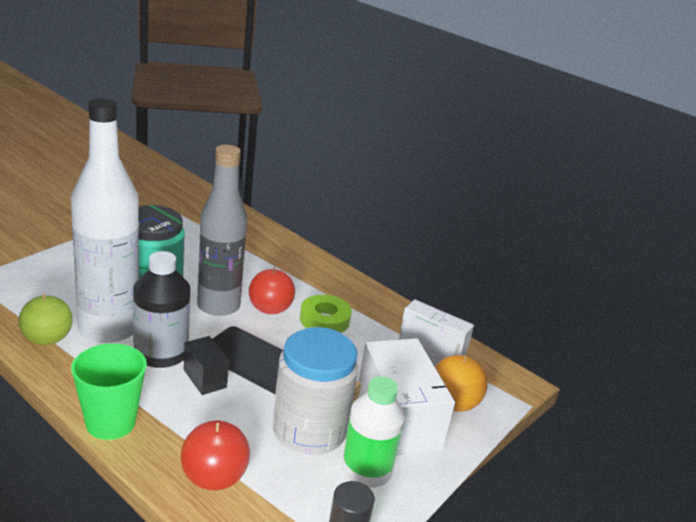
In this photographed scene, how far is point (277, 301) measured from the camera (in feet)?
3.47

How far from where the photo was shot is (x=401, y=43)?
5424mm

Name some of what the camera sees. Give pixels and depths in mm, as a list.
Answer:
- jar (315, 391): 817 mm

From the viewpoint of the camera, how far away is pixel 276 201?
10.249 ft

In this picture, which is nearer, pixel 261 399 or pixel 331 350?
pixel 331 350

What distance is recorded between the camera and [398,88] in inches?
179.60

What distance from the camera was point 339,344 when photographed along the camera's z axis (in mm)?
852

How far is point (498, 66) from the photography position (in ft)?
17.20

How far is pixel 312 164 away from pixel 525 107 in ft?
5.50

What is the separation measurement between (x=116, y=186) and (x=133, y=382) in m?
0.23

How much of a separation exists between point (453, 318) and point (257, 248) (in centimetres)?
37.9

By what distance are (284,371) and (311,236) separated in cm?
210.1

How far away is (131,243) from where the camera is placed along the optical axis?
94.1cm

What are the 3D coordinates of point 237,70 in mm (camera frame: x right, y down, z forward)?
(-420, -728, 3009)

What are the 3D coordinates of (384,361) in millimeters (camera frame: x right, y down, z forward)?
(43, 116, 912)

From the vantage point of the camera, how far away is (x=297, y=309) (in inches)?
43.67

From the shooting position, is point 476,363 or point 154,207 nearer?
point 476,363

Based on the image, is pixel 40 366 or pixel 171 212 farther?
pixel 171 212
